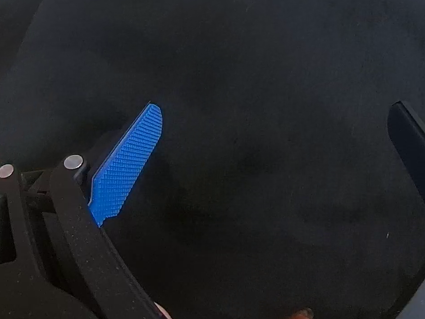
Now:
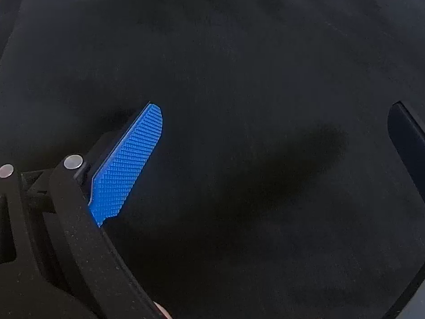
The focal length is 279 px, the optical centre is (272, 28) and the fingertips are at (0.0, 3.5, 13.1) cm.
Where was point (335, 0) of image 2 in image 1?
out of view
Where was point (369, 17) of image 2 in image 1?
out of view
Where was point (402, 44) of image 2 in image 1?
[381, 3]
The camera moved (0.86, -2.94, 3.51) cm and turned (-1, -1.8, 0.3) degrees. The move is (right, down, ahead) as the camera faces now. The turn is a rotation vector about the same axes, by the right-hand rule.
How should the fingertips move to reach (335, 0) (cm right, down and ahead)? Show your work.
Same point in image 1: out of view, so can't triangulate
Depth by eye ≈ 14.7 cm
Right of the camera = (x - centre x) × depth / focal length = (335 - 272) × 14.7 / 279 = 3.3 cm
Down from the camera = (y - centre y) × depth / focal length = (0 - 28) × 14.7 / 279 = -1.5 cm
Offset = (right, down, depth) - fingertips = (3.3, -1.5, 14.7) - (0.0, 3.5, 13.1) = (3.3, -5.0, 1.6) cm
If I closed now, would that point be between the fingertips? no
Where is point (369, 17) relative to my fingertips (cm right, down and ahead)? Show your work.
Same point in image 1: out of view, so can't triangulate
Depth by eye ≈ 14.4 cm
Right of the camera ≈ 5.3 cm
Down from the camera ≈ -0.6 cm
Offset = (right, down, depth) - fingertips = (5.3, -0.6, 14.4) - (0.0, 3.5, 13.1) = (5.3, -4.1, 1.3) cm
If I closed now, would that point be between the fingertips? no
